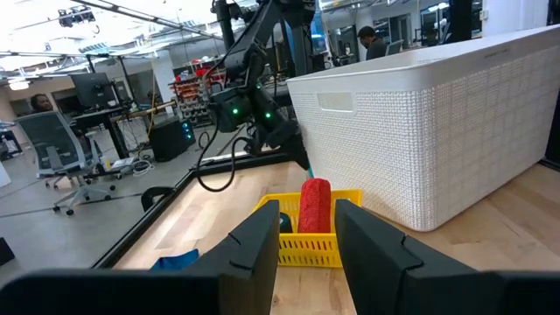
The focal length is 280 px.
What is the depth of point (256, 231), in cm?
7.7
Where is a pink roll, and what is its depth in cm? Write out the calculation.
Location: (317, 206)
Edges: (314, 178), (314, 232)
Size in pixels = 232 - 178 = 54 px
True size ≈ 7.5 cm
Distance = focal length * true size / size in pixels = 280 * 7.5 / 54 = 38.9 cm
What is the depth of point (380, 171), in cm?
38.7
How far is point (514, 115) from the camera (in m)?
0.37
